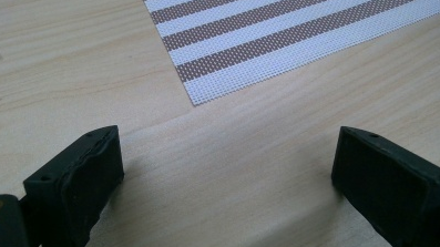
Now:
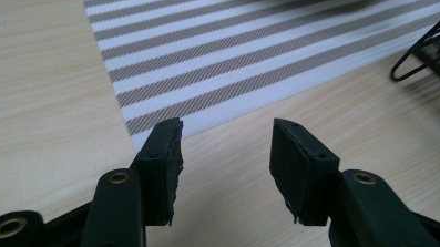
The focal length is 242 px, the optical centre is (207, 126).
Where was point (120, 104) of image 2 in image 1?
[167, 48]
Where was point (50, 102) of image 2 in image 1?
[86, 46]
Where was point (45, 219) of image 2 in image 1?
hidden
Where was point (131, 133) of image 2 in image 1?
[184, 79]
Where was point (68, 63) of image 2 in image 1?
[103, 5]
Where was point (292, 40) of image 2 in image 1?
out of view
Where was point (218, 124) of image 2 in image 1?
[291, 69]
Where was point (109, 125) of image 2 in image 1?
[156, 71]
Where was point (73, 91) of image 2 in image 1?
[112, 34]
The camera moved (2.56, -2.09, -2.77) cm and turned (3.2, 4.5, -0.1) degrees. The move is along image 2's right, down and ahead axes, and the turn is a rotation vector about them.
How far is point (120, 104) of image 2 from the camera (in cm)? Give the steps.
Match in image 1: (167, 48)
Lens distortion: small
Corrected for the turn = (167, 48) rotated by (-3.2, -4.5, 0.1) degrees = (148, 61)
Disparity in y = 61 - 104 = -43 px
Pixels from centre = 61 - 126 = -65 px
Depth = (focal length * move down - pixels from centre * move ahead) / disparity = (242 * (-2.09) - (-65) * (-2.77)) / (-43) = (-505.78 - 180.05) / (-43) = -685.83 / (-43) = 15.9 cm
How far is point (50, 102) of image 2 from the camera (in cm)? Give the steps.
Match in image 1: (86, 46)
Lens distortion: small
Corrected for the turn = (86, 46) rotated by (-3.2, -4.5, 0.1) degrees = (64, 57)
Disparity in y = 57 - 102 = -45 px
Pixels from centre = 57 - 126 = -69 px
Depth = (focal length * move down - pixels from centre * move ahead) / disparity = (242 * (-2.09) - (-69) * (-2.77)) / (-45) = (-505.78 - 191.13) / (-45) = -696.91 / (-45) = 15.5 cm
